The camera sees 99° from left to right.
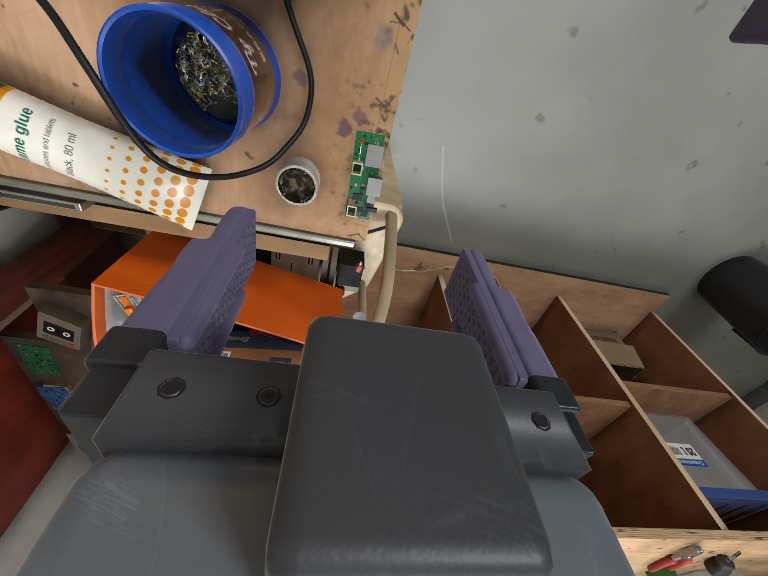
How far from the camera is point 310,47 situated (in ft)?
0.613

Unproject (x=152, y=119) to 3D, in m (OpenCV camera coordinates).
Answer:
(-0.111, -0.080, 0.156)

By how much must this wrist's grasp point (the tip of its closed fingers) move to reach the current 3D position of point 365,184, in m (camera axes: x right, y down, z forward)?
(-0.002, -0.059, 0.080)

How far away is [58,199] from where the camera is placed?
0.231m

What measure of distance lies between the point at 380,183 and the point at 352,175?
0.068 feet

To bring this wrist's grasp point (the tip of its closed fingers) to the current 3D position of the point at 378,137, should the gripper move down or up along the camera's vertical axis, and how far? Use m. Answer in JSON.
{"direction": "up", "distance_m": 0.084}

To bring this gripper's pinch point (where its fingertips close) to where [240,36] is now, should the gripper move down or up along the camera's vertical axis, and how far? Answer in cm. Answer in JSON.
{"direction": "up", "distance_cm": 10.1}

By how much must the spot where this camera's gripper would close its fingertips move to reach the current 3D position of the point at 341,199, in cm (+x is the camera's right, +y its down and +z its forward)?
(-2.0, -5.0, 8.8)

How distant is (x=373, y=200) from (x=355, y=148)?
0.125 feet

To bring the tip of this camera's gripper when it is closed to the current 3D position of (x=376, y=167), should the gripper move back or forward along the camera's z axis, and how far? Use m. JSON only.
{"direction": "forward", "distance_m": 0.071}

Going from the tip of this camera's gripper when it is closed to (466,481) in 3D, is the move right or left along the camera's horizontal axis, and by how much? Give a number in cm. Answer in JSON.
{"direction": "right", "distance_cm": 2.2}

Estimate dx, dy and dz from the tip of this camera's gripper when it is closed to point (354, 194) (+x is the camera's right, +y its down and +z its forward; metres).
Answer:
(-0.010, -0.053, 0.083)

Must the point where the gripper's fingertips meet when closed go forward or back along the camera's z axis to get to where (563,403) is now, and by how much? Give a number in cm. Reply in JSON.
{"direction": "back", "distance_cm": 6.4}

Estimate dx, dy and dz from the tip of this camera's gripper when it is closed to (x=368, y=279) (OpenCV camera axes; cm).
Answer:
(-1.8, 0.0, 46.3)

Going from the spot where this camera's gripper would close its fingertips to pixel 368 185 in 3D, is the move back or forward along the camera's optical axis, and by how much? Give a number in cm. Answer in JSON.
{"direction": "forward", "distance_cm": 7.5}

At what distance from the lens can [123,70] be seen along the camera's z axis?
5.64 inches

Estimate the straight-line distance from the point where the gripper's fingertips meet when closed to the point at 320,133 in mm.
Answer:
108

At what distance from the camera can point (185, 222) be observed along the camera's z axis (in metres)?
0.245

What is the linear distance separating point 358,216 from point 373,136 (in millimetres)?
59

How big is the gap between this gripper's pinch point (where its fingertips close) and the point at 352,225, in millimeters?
108
